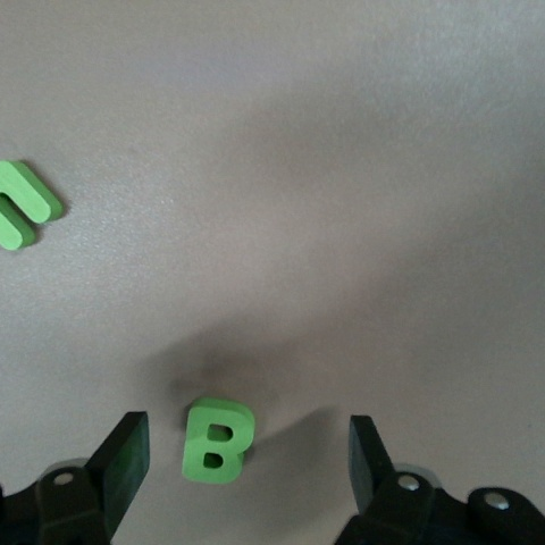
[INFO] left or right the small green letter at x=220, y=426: left
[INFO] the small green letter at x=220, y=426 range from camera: 17 cm
